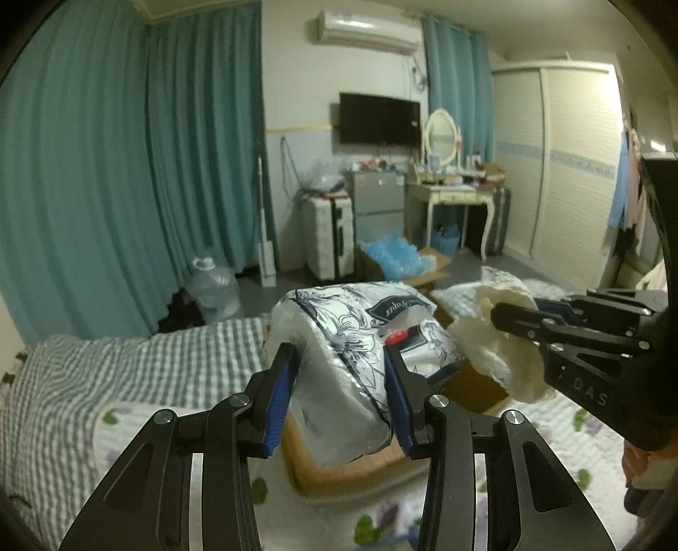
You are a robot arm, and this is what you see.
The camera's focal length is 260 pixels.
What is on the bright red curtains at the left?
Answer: The curtains are teal, not red.
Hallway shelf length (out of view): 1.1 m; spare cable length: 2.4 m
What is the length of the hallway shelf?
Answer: 1.1 m
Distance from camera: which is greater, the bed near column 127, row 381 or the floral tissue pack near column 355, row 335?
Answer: Of the bed near column 127, row 381 and the floral tissue pack near column 355, row 335, the more remote from the camera is the bed.
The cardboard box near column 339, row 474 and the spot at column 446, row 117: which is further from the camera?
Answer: Comparing the spot at column 446, row 117 and the cardboard box near column 339, row 474, the more distant object is the spot at column 446, row 117.
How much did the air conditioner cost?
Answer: The photo can't show its price.
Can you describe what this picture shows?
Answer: A black gripper is in front of a white plastic package with a floral design above a bed, with a second gripper on the right and a bedroom with curtains, furniture and a wardrobe behind.
